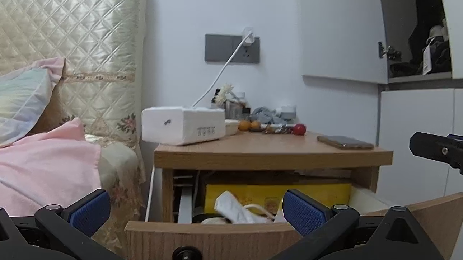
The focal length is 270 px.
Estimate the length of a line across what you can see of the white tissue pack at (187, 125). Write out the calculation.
True size ≈ 15.2 cm
Endpoints: (141, 125), (225, 125)
Size in pixels = 225 - 141 = 84 px
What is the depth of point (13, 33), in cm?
62.5
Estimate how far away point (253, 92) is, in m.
0.80
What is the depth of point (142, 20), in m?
0.72
